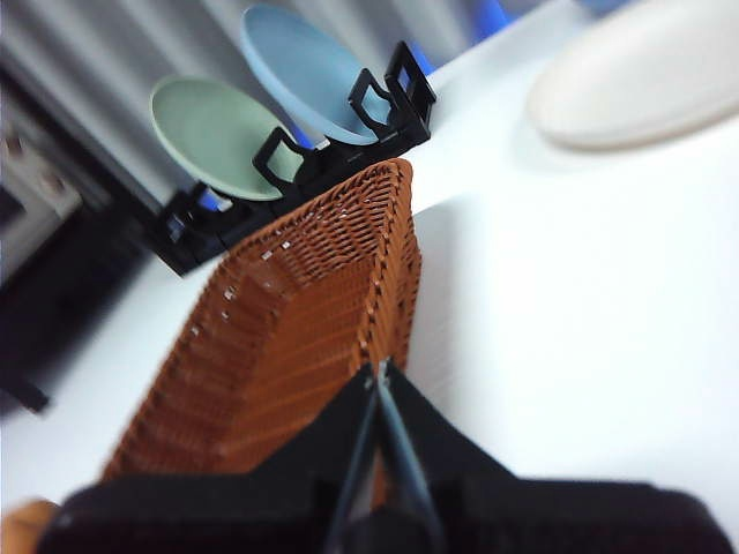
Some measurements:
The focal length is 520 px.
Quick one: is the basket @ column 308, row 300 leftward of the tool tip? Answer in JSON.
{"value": true}
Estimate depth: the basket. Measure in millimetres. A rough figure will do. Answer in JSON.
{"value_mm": 419}
